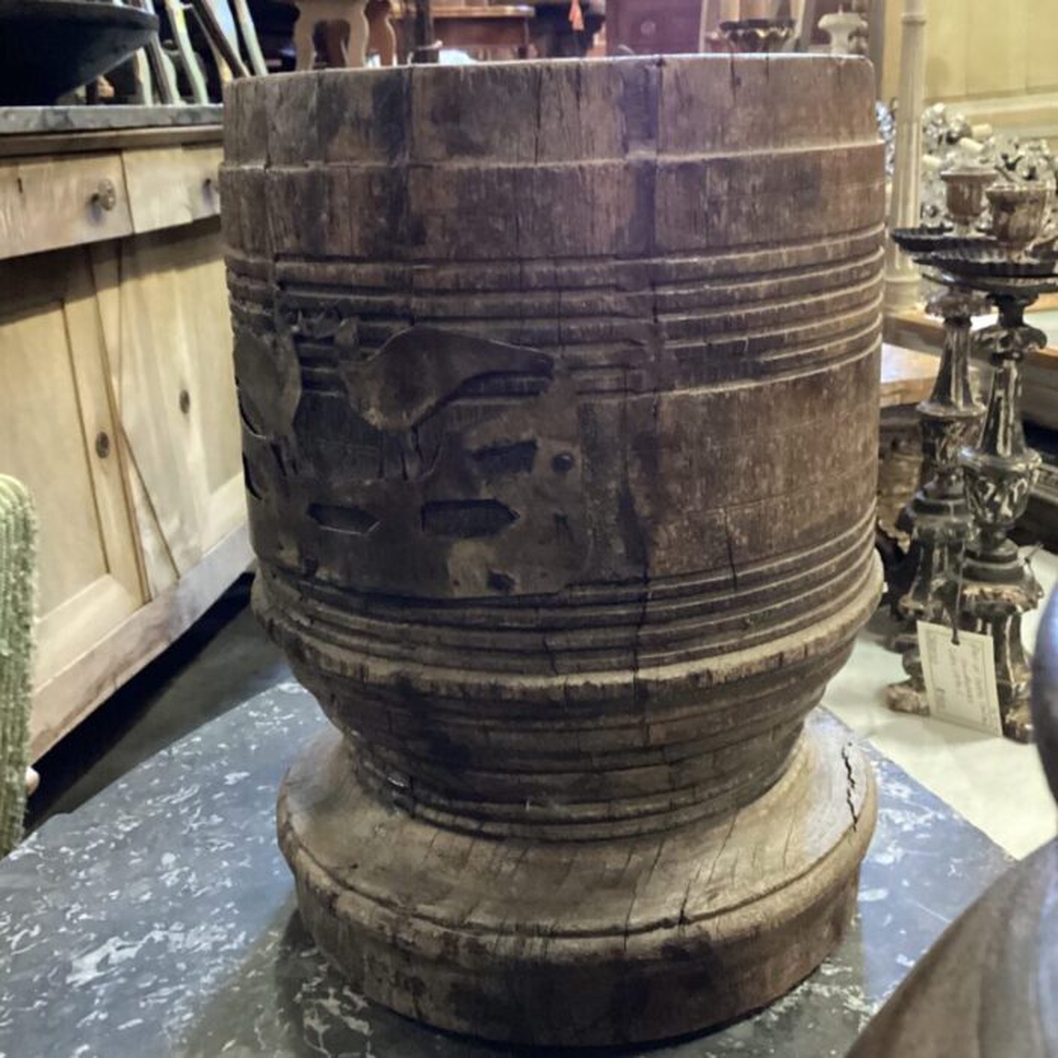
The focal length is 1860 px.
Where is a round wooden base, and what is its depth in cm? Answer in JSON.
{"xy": [578, 904], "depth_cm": 101.5}
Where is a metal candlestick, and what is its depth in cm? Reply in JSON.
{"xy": [1005, 443], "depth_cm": 156.4}
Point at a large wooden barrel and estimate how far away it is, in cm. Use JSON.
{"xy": [563, 517], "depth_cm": 95.6}
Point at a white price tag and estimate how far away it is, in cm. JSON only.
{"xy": [960, 677], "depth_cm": 164.0}
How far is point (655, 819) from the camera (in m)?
1.042
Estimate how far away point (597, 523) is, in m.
0.960
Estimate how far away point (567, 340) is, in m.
0.938
